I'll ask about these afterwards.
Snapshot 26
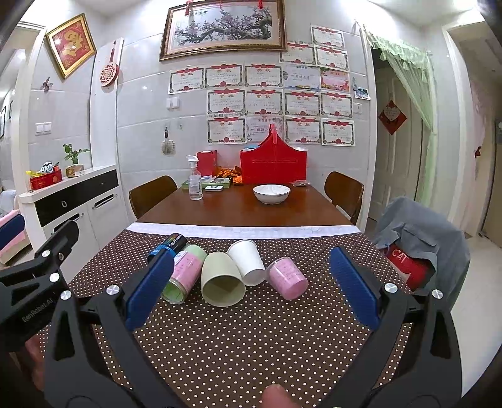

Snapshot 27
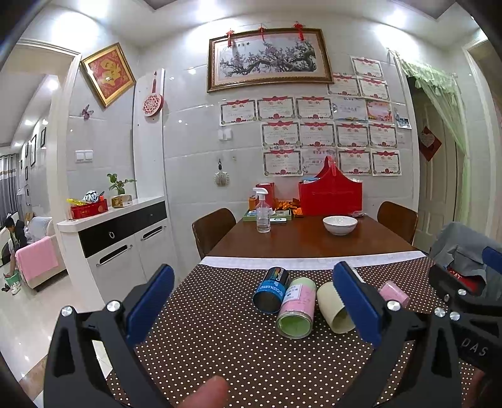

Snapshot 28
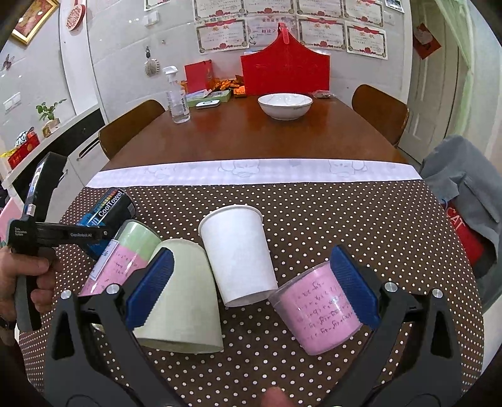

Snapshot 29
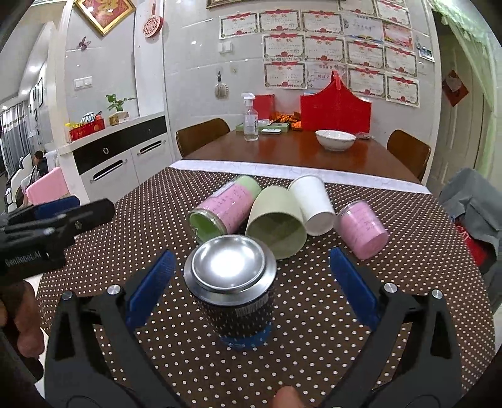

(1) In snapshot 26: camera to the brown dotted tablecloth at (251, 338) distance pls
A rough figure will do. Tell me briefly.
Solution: Its depth is about 0.25 meters.
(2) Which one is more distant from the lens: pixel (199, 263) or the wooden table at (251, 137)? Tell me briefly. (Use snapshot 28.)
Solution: The wooden table at (251, 137).
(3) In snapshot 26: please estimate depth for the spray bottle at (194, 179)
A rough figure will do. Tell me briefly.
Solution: I'd estimate 0.91 meters.
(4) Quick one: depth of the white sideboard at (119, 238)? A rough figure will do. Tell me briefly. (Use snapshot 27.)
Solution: The camera is 0.99 meters from the white sideboard at (119, 238).
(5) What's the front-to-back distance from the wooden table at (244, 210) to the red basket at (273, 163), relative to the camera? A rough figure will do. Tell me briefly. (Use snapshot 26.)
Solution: The red basket at (273, 163) is farther by 0.38 meters.
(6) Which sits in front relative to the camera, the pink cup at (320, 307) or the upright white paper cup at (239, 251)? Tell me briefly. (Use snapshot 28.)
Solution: That would be the pink cup.
